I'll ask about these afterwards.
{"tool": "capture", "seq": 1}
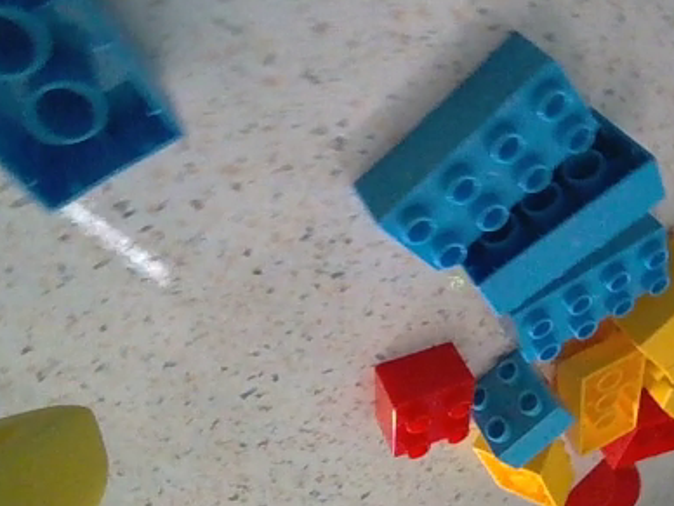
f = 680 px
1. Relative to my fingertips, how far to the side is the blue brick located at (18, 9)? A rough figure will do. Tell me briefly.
7 cm to the left or so.
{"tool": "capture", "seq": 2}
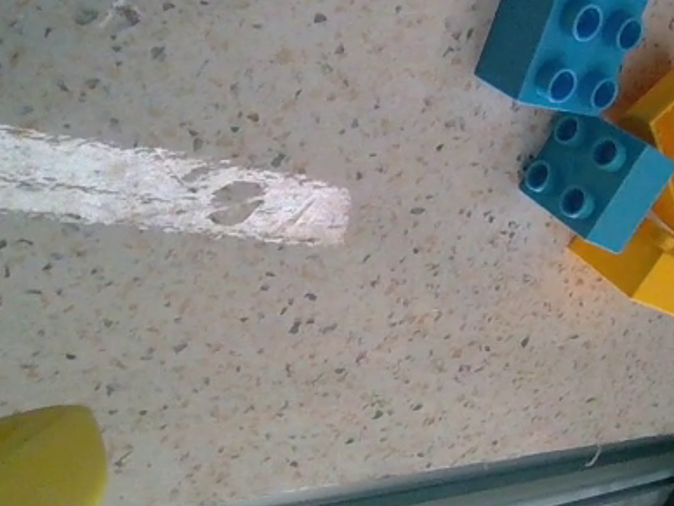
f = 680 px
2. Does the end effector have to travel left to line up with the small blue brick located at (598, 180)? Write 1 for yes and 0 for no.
0
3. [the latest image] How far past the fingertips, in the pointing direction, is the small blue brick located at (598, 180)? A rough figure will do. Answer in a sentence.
The small blue brick located at (598, 180) is 11 cm ahead.
